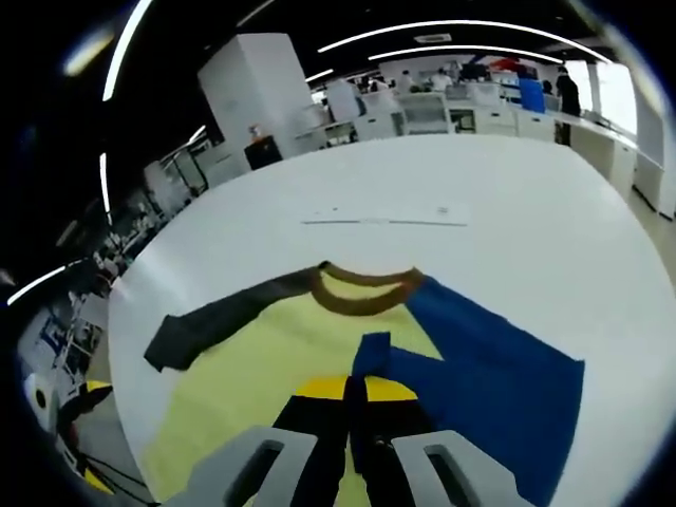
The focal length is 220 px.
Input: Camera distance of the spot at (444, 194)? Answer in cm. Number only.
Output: 35.3
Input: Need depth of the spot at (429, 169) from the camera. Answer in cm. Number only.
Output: 44.3
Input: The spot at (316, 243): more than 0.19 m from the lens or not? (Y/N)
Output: Y
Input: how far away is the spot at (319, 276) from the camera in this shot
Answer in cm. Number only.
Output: 28.7
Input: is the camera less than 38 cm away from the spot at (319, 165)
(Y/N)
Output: N
